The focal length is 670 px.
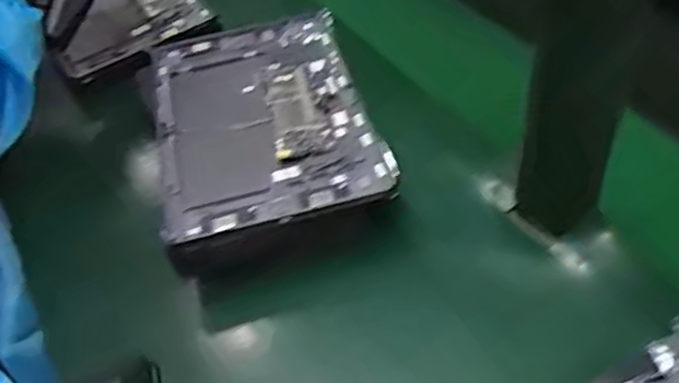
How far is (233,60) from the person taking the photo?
24.10 inches

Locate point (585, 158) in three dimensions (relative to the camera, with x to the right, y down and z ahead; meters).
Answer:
(0.172, -0.023, 0.472)

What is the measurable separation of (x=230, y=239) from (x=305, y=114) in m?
0.128

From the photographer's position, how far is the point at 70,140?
2.093 feet

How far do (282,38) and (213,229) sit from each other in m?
0.225

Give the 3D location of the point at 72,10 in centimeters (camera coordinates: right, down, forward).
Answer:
(-28.1, -19.1, 70.5)

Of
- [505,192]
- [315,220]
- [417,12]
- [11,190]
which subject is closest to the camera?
[315,220]

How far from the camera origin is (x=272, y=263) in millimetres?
493

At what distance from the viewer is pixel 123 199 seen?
64.5 centimetres

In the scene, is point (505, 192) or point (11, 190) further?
point (11, 190)

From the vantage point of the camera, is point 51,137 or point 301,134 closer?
point 301,134

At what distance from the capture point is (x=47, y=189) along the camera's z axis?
642 millimetres

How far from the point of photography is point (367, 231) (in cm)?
49.4

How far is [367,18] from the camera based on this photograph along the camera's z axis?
1138 millimetres

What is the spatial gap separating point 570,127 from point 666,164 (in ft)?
0.621

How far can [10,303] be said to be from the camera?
0.719 meters

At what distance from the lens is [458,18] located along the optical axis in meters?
1.229

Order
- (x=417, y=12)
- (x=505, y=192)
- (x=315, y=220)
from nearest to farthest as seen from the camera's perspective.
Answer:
(x=315, y=220)
(x=505, y=192)
(x=417, y=12)

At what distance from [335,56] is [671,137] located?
11.91 inches

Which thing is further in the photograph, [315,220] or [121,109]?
[121,109]

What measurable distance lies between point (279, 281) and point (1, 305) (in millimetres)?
389

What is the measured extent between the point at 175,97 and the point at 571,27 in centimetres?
33.5

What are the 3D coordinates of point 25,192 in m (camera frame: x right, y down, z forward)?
(-0.299, 0.001, 0.638)
